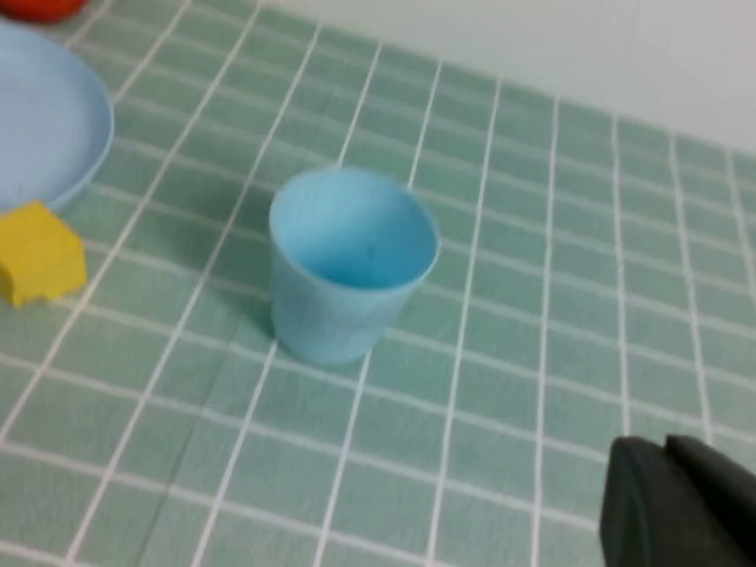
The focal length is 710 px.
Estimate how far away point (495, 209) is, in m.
0.498
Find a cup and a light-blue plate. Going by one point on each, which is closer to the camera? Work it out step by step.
Cup: pixel (356, 241), depth ~ 38.4 cm
Light-blue plate: pixel (56, 109), depth ~ 45.2 cm
Comparison: 38.4 < 45.2
Answer: cup
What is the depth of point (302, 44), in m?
0.570
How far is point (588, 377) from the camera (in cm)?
42.0
